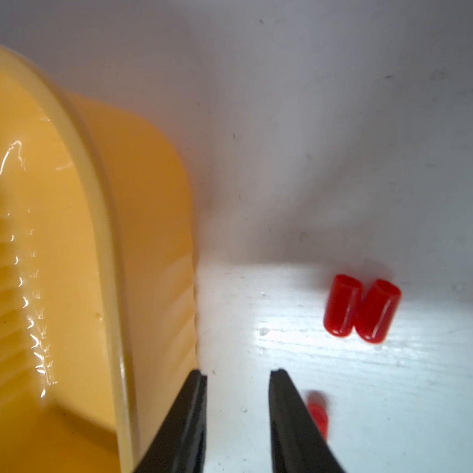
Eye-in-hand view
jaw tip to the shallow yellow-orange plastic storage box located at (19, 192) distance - 6.5 inches
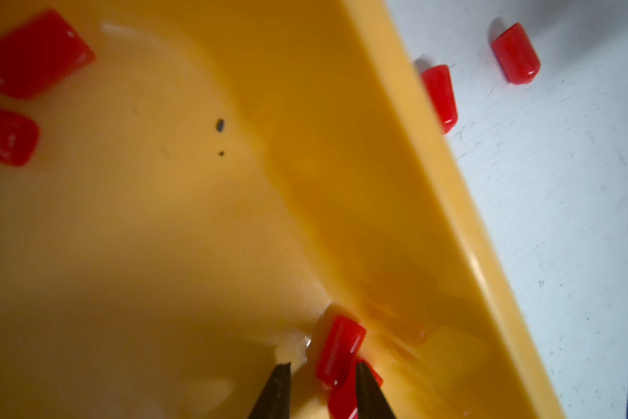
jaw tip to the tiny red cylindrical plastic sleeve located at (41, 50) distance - 4.8 inches
